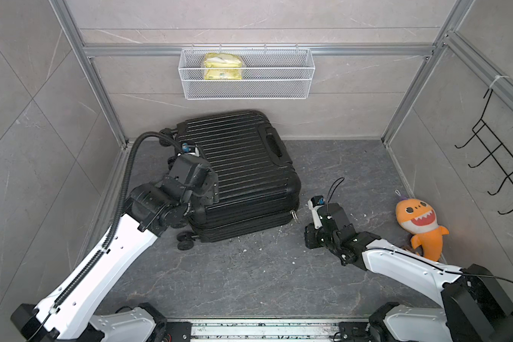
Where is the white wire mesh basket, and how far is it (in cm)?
(265, 73), 91.4 cm
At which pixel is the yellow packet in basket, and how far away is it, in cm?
(217, 66), 89.0 cm
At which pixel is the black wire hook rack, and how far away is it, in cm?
(510, 189), 70.6 cm
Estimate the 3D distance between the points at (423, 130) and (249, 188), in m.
0.73
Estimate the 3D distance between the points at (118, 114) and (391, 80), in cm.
109.4
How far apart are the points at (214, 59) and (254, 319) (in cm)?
78.6
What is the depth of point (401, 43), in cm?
93.2
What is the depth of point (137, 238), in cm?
42.9
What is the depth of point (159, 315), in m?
0.67
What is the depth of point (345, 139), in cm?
123.1
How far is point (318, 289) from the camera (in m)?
0.83
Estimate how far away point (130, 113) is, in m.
1.17
